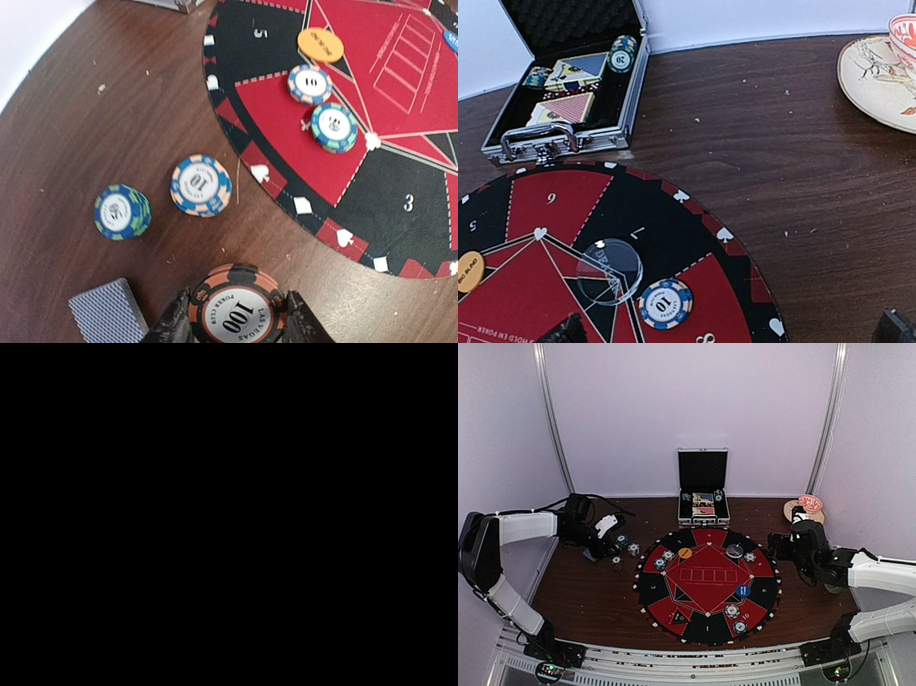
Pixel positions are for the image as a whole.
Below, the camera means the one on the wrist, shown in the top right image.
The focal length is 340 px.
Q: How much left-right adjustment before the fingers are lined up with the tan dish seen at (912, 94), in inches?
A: 8.6in to the right.
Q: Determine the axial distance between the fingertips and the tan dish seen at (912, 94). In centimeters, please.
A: 30.2cm.
